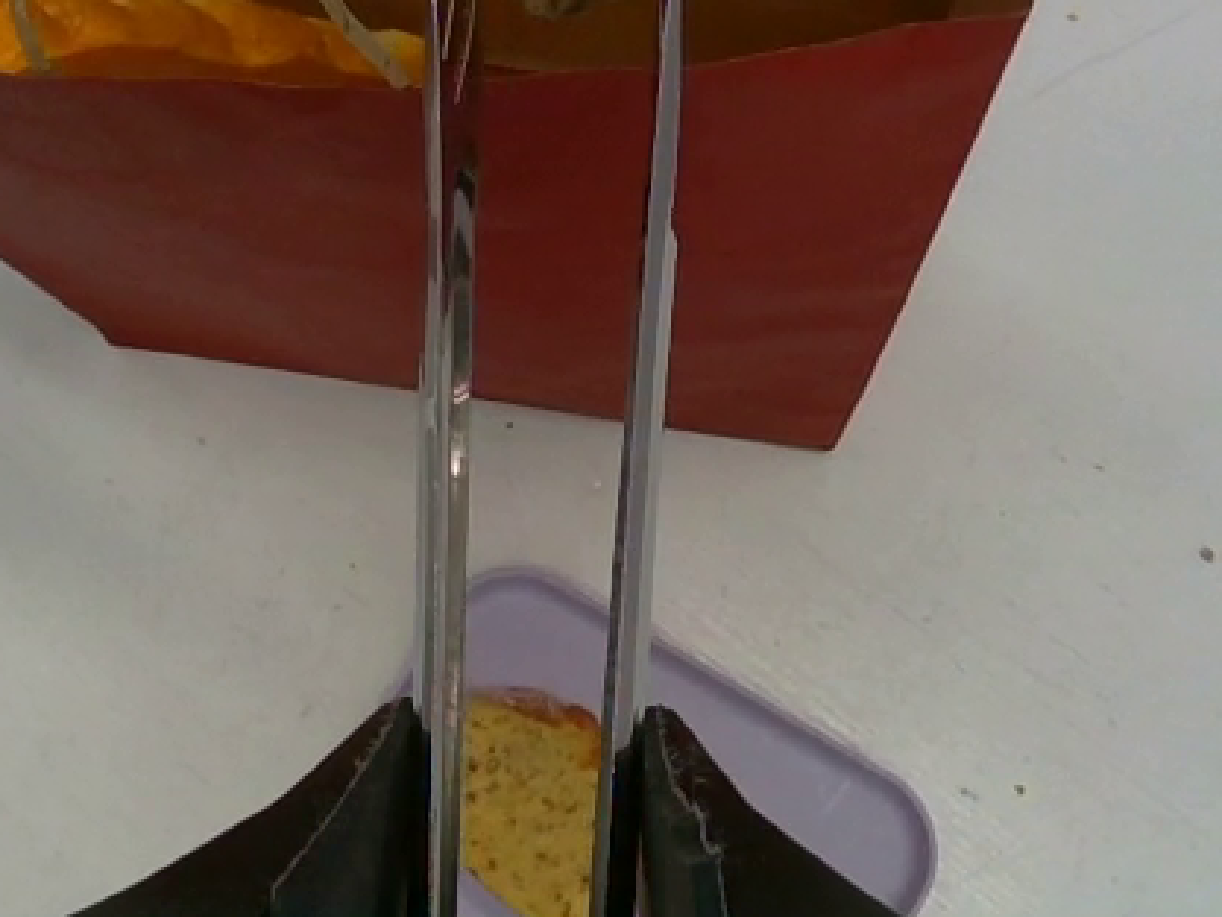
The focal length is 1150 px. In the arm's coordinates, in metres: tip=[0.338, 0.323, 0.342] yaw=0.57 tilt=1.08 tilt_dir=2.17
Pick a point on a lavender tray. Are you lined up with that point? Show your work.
Lavender tray: pixel (534, 631)
Where the gripper would land if lowered vertically: (600, 797)
Gap right in the picture ≈ -0.028 m
Gap up in the picture ≈ 0.067 m
Picture right, in the arm's axes = (cos(yaw), sin(yaw)) = (cos(0.57), sin(0.57)) = (0.842, 0.540)
Picture up, in the arm's axes = (-sin(yaw), cos(yaw)) = (-0.540, 0.842)
Move = gap right * picture right + gap up * picture up = -0.028 * (0.842, 0.540) + 0.067 * (-0.540, 0.842) = (-0.060, 0.041) m
Target = tip + move = (0.338, 0.323) + (-0.060, 0.041) = (0.278, 0.364) m
Distance to move = sqrt((-0.060)^2 + 0.041^2) = 0.073 m
Lined up (within 0.02 m)? 0.073 >= 0.02, so no
